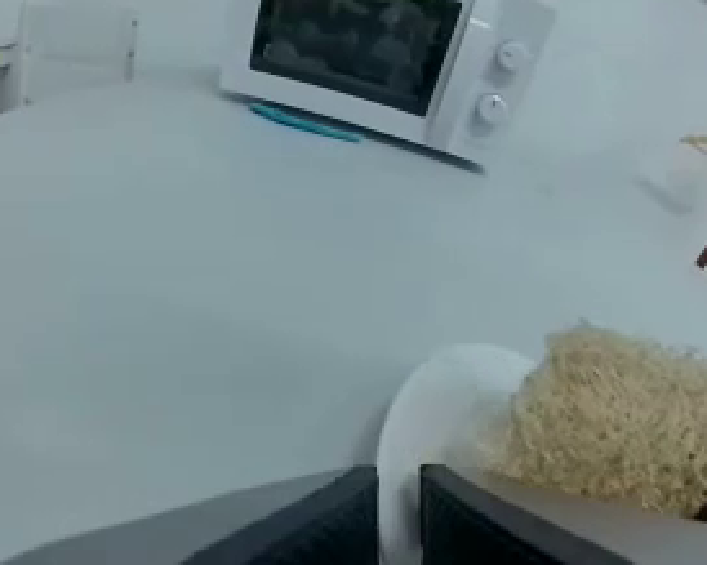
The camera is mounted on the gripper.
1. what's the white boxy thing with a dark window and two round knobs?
a microwave
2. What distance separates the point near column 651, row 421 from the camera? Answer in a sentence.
Along the camera's viewing axis, the point near column 651, row 421 is 8.1 cm out.
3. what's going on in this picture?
a gripper is reaching over the edge of a white plate with a tan, stringy clump on it, with a white microwave and a thin blue item further back.
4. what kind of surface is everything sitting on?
it's all on a plain, pale white or greyish surface.
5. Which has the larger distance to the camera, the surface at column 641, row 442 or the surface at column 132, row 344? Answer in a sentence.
Of the surface at column 641, row 442 and the surface at column 132, row 344, the one sitting further away is the surface at column 132, row 344.
